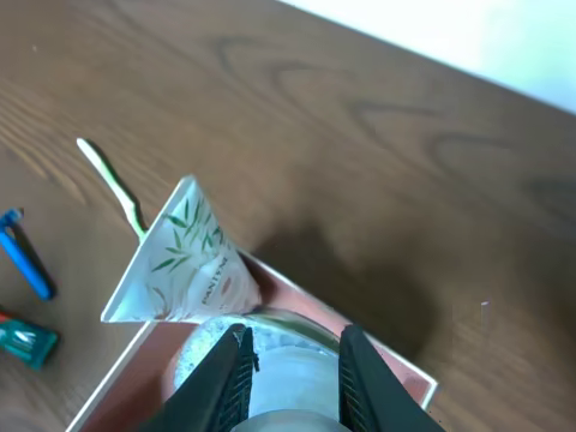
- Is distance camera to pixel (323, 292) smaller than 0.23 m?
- No.
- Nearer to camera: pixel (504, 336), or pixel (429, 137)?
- Pixel (504, 336) is nearer.
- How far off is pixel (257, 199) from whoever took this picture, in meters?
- It's roughly 0.412 m from the lens.
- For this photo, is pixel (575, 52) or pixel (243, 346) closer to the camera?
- Pixel (243, 346) is closest.
